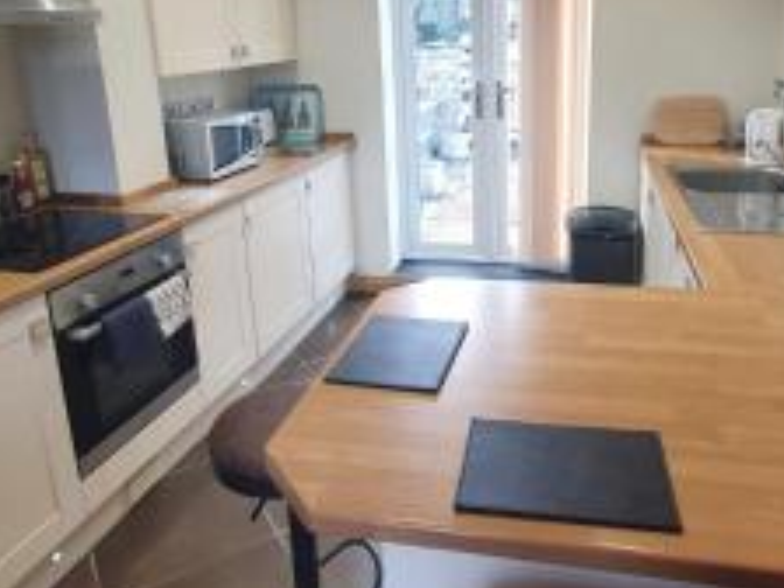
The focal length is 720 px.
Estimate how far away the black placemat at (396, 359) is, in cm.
139.1
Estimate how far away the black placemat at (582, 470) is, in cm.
102.1
